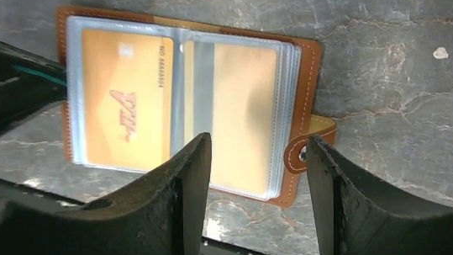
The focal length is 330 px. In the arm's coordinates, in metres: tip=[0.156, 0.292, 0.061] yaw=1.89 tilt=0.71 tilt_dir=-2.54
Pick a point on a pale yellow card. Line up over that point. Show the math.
Pale yellow card: pixel (126, 66)
Spot straight below the gripper: (274, 121)
Gap right in the picture ≈ -0.087 m
Gap up in the picture ≈ 0.030 m
Picture right, in the arm's axes = (cos(yaw), sin(yaw)) = (cos(1.89), sin(1.89)) = (-0.314, 0.949)
Picture up, in the arm's axes = (-sin(yaw), cos(yaw)) = (-0.949, -0.314)
Move = gap right * picture right + gap up * picture up = -0.087 * (-0.314, 0.949) + 0.030 * (-0.949, -0.314) = (-0.001, -0.092) m
Target = tip + move = (0.156, 0.292) + (-0.001, -0.092) = (0.155, 0.200) m
Length of the move = sqrt((-0.001)^2 + (-0.092)^2) = 0.092 m
Lined up before the move (within 0.02 m)? 0.092 >= 0.02, so no
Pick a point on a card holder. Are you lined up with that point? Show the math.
Card holder: pixel (205, 50)
Spot straight below the gripper: (274, 121)
Gap right in the picture ≈ -0.039 m
Gap up in the picture ≈ 0.039 m
Picture right, in the arm's axes = (cos(yaw), sin(yaw)) = (cos(1.89), sin(1.89)) = (-0.314, 0.949)
Picture up, in the arm's axes = (-sin(yaw), cos(yaw)) = (-0.949, -0.314)
Move = gap right * picture right + gap up * picture up = -0.039 * (-0.314, 0.949) + 0.039 * (-0.949, -0.314) = (-0.025, -0.049) m
Target = tip + move = (0.156, 0.292) + (-0.025, -0.049) = (0.131, 0.243) m
Length of the move = sqrt((-0.025)^2 + (-0.049)^2) = 0.055 m
Lined up (within 0.02 m)? 0.055 >= 0.02, so no
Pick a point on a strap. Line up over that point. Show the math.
Strap: pixel (324, 127)
Spot straight below the gripper: (274, 121)
Gap right in the picture ≈ 0.028 m
Gap up in the picture ≈ -0.004 m
Picture right, in the arm's axes = (cos(yaw), sin(yaw)) = (cos(1.89), sin(1.89)) = (-0.314, 0.949)
Picture up, in the arm's axes = (-sin(yaw), cos(yaw)) = (-0.949, -0.314)
Move = gap right * picture right + gap up * picture up = 0.028 * (-0.314, 0.949) + (-0.004) * (-0.949, -0.314) = (-0.005, 0.028) m
Target = tip + move = (0.156, 0.292) + (-0.005, 0.028) = (0.151, 0.320) m
Length of the move = sqrt((-0.005)^2 + 0.028^2) = 0.028 m
Lined up before the move (within 0.02 m)? 0.028 >= 0.02, so no
